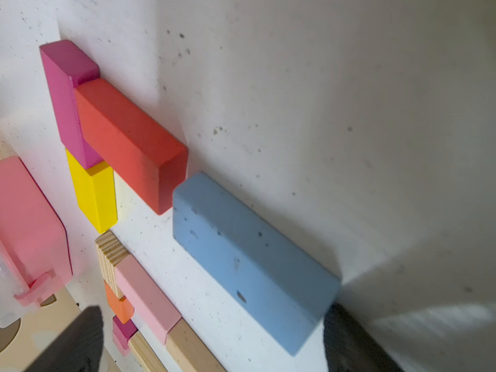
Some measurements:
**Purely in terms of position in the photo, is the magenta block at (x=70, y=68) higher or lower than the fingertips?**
Higher.

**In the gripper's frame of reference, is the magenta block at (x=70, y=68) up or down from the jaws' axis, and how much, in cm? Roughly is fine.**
Up 6 cm.

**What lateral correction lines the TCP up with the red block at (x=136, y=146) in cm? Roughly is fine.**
Left 3 cm.

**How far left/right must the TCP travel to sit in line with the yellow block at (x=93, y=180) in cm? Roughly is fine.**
Left 7 cm.

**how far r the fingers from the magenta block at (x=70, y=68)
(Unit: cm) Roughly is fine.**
12 cm.

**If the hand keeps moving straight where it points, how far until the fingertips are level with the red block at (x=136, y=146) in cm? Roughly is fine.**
4 cm.

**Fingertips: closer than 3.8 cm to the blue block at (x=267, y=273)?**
Yes.

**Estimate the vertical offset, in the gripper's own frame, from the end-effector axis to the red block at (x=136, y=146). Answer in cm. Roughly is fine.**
Up 4 cm.

